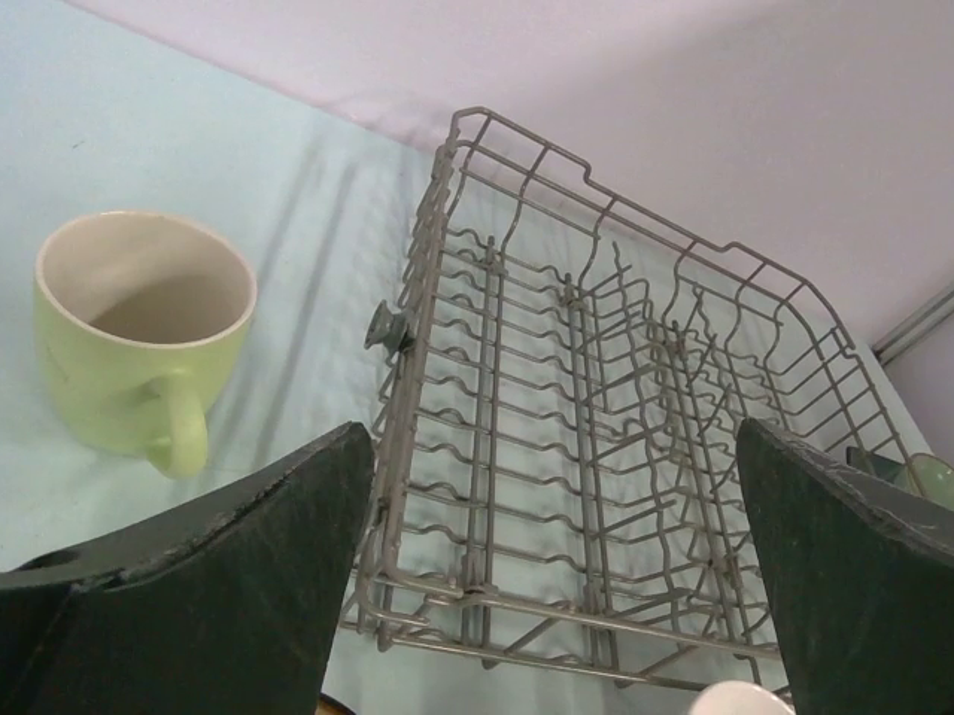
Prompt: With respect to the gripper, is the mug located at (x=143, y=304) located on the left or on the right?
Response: Hmm, left.

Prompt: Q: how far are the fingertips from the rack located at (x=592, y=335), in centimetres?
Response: 43.7 cm in a straight line.

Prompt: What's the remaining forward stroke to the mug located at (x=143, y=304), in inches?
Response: About 5.4 in, forward only.

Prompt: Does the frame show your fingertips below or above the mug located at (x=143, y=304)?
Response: The fingertips appear below the mug located at (x=143, y=304) in the frame.

